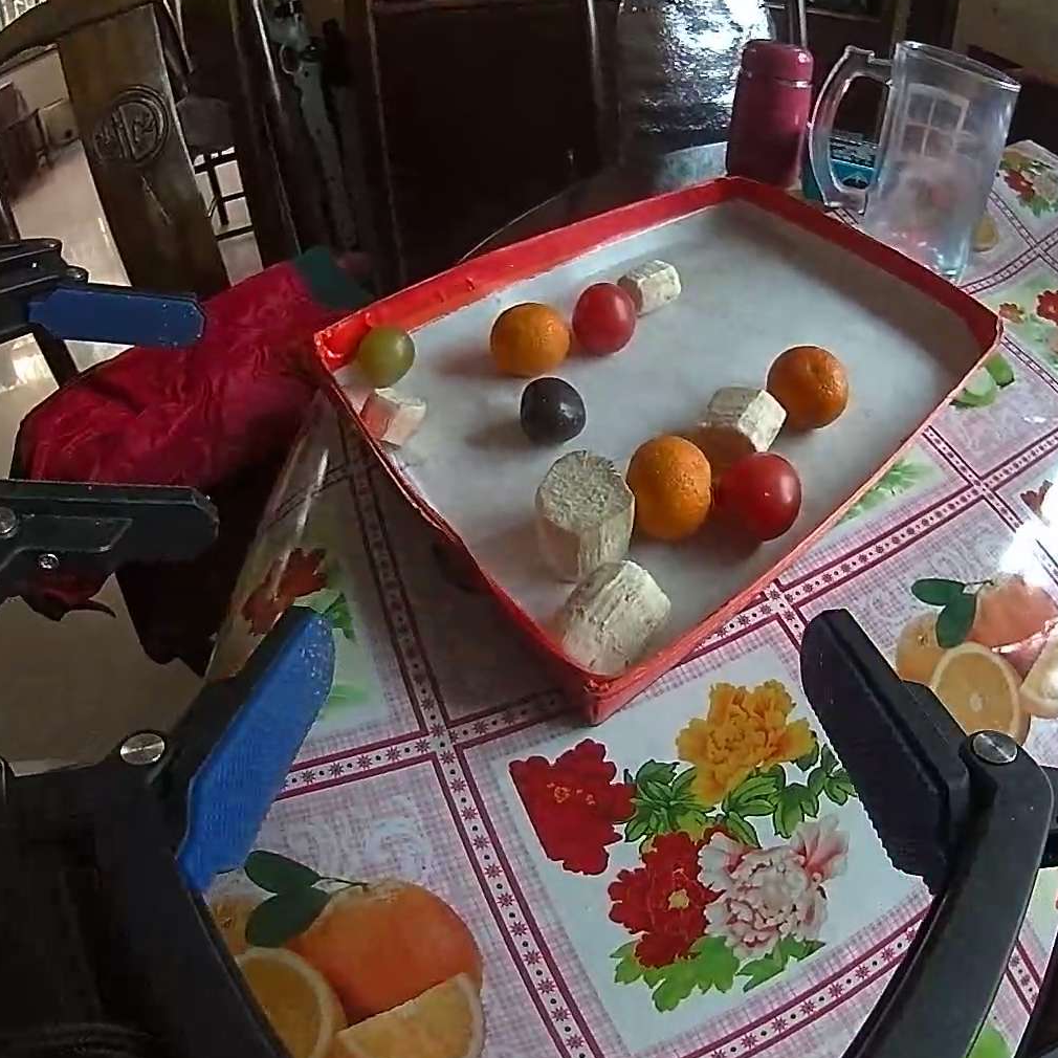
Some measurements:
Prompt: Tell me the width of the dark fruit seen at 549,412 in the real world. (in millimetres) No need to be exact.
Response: 26 mm

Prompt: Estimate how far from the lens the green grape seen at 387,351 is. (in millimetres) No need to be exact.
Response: 277 mm

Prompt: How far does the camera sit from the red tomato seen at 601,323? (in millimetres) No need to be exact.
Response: 288 mm

